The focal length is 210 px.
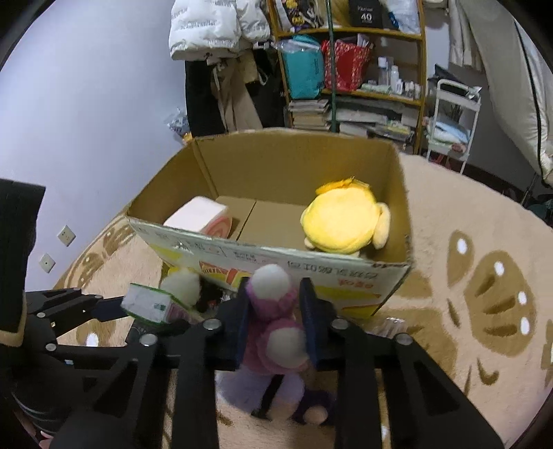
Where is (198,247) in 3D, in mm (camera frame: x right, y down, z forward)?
(-57, 14, 153)

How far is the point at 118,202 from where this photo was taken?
3.138 feet

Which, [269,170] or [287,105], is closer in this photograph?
[269,170]

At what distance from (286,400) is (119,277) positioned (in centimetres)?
30.1

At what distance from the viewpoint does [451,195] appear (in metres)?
0.271

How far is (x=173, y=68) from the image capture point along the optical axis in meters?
0.863

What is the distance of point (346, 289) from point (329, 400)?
0.276ft

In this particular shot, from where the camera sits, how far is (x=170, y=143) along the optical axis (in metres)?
1.086

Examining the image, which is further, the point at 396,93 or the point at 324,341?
the point at 396,93

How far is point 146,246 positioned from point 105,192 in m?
0.939

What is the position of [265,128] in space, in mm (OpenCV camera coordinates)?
(-53, -559, 1091)

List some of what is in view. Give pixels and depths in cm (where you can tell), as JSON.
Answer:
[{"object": "rug", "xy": [466, 363]}, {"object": "pink plush toy", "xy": [273, 311], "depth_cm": 9.8}, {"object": "purple doll", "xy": [283, 390], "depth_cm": 10.9}, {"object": "roll-shaped cushion", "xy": [200, 221], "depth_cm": 22.3}, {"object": "yellow plush", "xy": [341, 221], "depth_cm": 19.2}]

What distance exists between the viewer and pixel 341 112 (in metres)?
0.910

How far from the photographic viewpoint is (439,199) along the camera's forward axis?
0.269 m

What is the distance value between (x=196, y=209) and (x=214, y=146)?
0.085 m

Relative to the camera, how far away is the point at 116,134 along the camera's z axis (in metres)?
0.801

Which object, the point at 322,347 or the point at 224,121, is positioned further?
the point at 224,121

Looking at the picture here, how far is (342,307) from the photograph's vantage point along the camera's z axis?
6.71 inches
